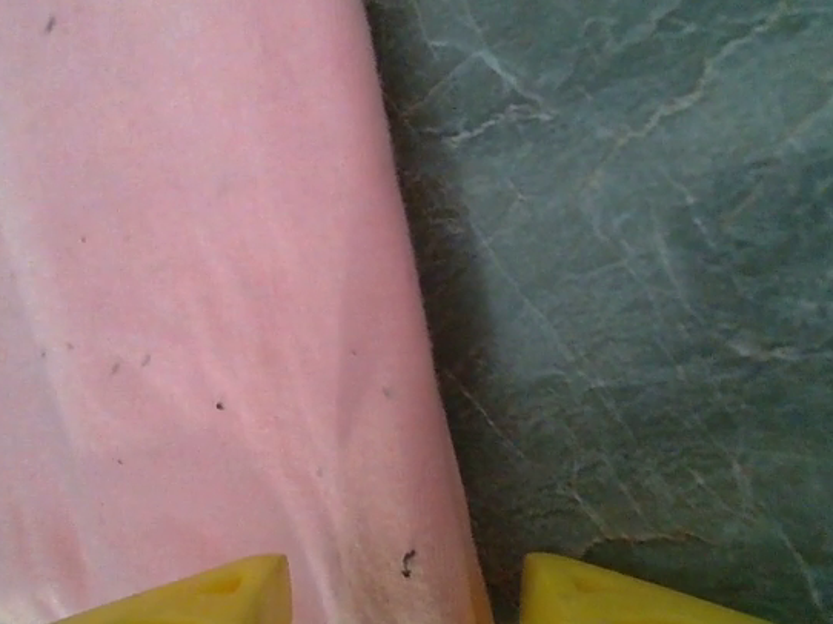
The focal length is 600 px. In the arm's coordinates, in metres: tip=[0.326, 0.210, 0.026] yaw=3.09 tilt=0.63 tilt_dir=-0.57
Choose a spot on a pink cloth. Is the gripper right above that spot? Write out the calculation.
Pink cloth: pixel (169, 368)
Going straight down, the gripper lands at: (405, 580)
Gap right in the picture ≈ -0.057 m
Gap up in the picture ≈ 0.027 m
Picture right, in the arm's axes = (cos(yaw), sin(yaw)) = (cos(3.09), sin(3.09)) = (-0.999, 0.052)
Picture up, in the arm's axes = (-sin(yaw), cos(yaw)) = (-0.052, -0.999)
Move = gap right × picture right + gap up × picture up = -0.057 × (-0.999, 0.052) + 0.027 × (-0.052, -0.999) = (0.056, -0.030) m
Target = tip + move = (0.326, 0.210) + (0.056, -0.030) = (0.382, 0.180) m
Length of the move = √(0.056² + (-0.030)²) = 0.064 m
Lined up (within 0.02 m)? 0.064 ≥ 0.02, so no
